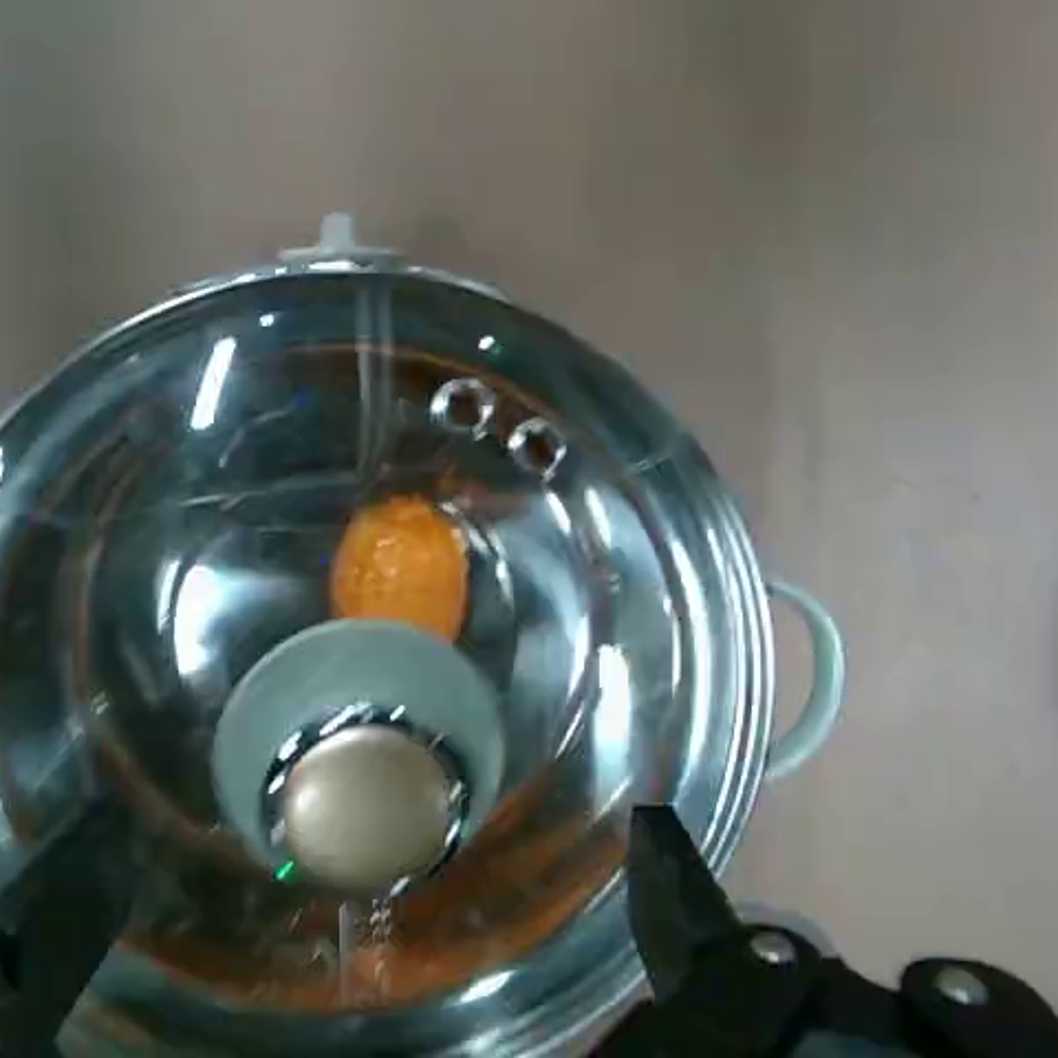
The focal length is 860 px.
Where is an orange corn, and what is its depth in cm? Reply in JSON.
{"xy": [397, 565], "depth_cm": 28.2}
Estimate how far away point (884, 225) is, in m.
0.371
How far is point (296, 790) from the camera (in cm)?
16.5
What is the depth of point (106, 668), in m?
0.272
